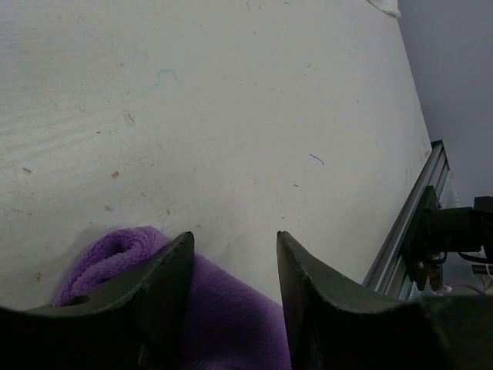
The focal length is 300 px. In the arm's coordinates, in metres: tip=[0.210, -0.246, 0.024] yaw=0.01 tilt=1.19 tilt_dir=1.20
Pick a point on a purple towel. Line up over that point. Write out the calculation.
Purple towel: pixel (233, 331)
Going straight down, the gripper lands at: (204, 238)
Offset right in the picture: about -0.004 m
Offset up in the picture: about -0.042 m
Picture right, in the arm's axes = (cos(yaw), sin(yaw)) = (cos(0.01), sin(0.01)) = (1.000, 0.010)
Picture up, in the arm's axes = (-sin(yaw), cos(yaw)) = (-0.010, 1.000)
Move = offset right * picture right + offset up * picture up = -0.004 * (1.000, 0.010) + (-0.042) * (-0.010, 1.000) = (-0.004, -0.042) m
Goal = tip + move = (0.210, -0.246) + (-0.004, -0.042) = (0.206, -0.288) m
Distance to move = sqrt((-0.004)^2 + (-0.042)^2) = 0.042 m
Lined up before moving (within 0.02 m)? 0.042 >= 0.02, so no
